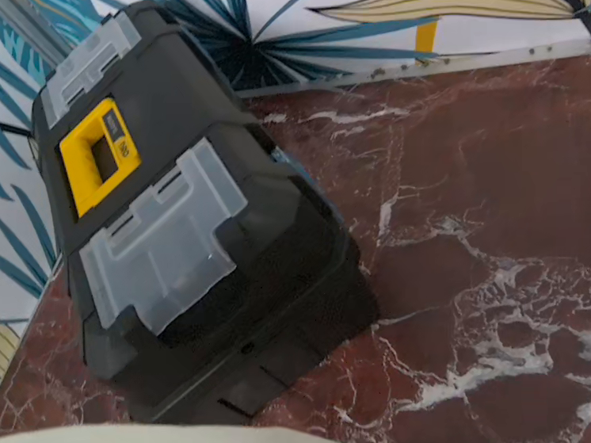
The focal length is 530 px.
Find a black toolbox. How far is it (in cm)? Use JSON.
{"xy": [219, 292], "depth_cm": 35.7}
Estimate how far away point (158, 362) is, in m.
0.373
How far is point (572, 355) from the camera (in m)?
0.373
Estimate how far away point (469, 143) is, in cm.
49.3
